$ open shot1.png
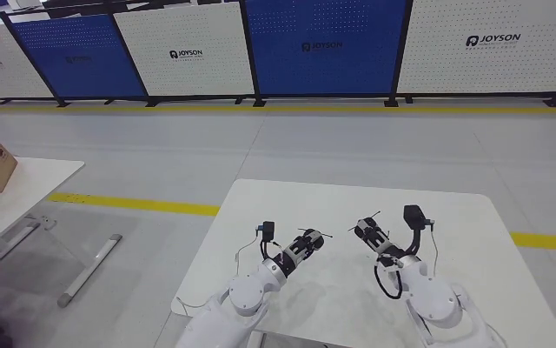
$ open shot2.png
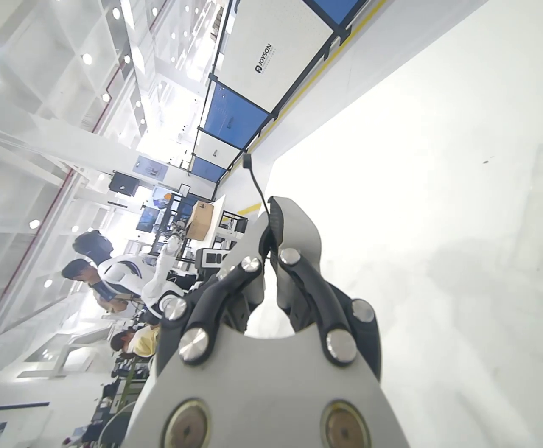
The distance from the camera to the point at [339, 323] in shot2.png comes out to 0.06 m.
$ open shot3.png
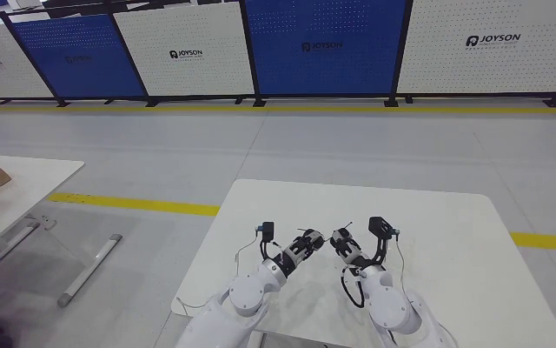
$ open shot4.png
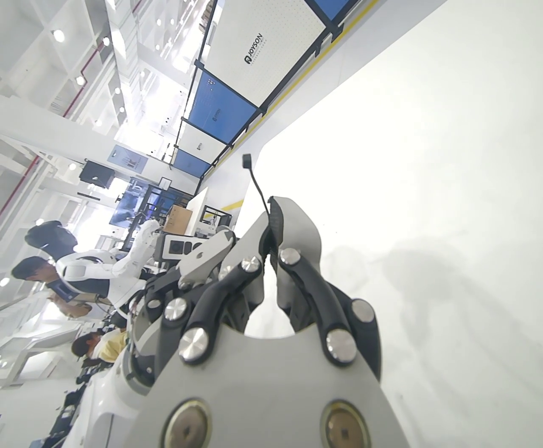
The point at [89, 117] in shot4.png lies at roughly 3.88 m from the camera.
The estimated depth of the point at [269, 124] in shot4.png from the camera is 2.59 m.
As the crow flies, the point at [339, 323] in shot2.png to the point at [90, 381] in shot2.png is 5.46 m.
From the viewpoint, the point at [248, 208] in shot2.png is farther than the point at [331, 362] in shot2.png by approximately 2.71 m.
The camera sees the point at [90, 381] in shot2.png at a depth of 3.21 m.
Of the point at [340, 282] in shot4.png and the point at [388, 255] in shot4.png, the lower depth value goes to the point at [388, 255] in shot4.png.
